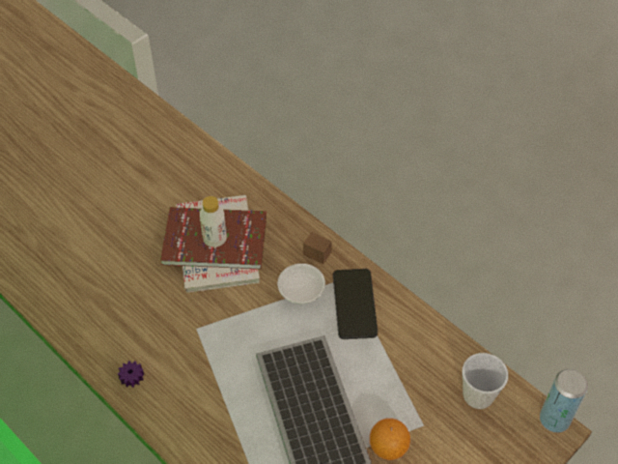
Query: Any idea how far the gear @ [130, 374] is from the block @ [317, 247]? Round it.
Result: 42 centimeters
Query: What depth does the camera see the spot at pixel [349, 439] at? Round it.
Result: 161 centimeters
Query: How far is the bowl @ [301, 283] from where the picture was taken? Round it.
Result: 181 centimeters
